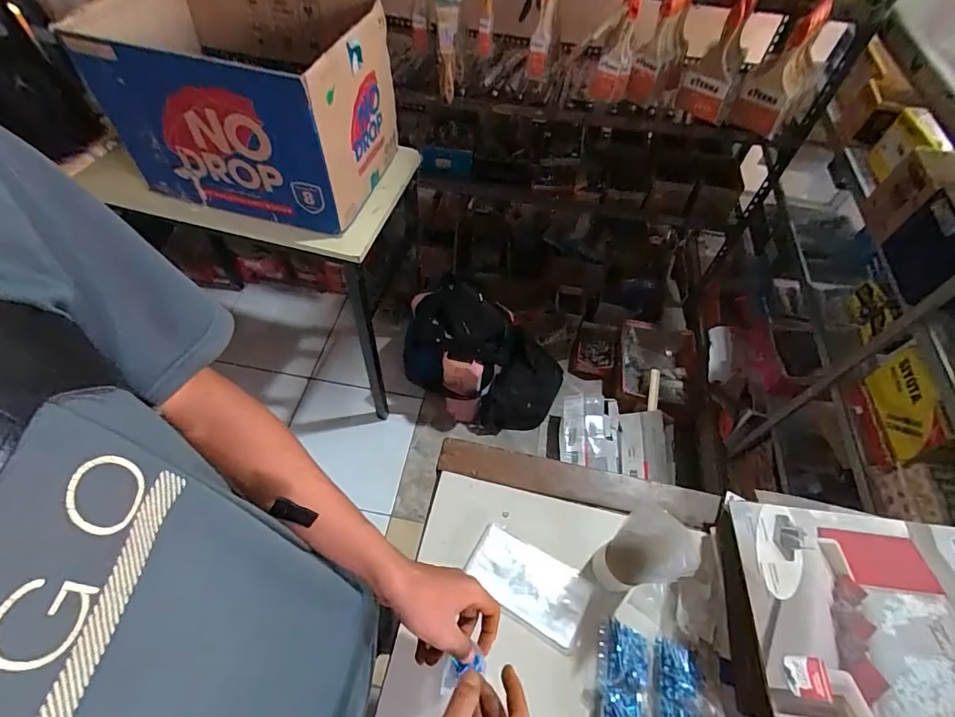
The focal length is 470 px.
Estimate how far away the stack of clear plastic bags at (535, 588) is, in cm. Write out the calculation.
Edge pixels: (475, 548), (582, 620)
Physical size ≈ 16.6 cm
Size in pixels = √((582 - 475)² + (620 - 548)²) = 129 px
Distance from the camera = focal length × physical size / size in pixels = 470 × 16.6 / 129 = 60.5 cm
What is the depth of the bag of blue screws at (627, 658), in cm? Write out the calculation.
Edge pixels: (619, 621), (619, 688)
Physical size ≈ 8.0 cm
Size in pixels = 688 - 621 = 67 px
Distance from the camera = focal length × physical size / size in pixels = 470 × 8.0 / 67 = 56.1 cm
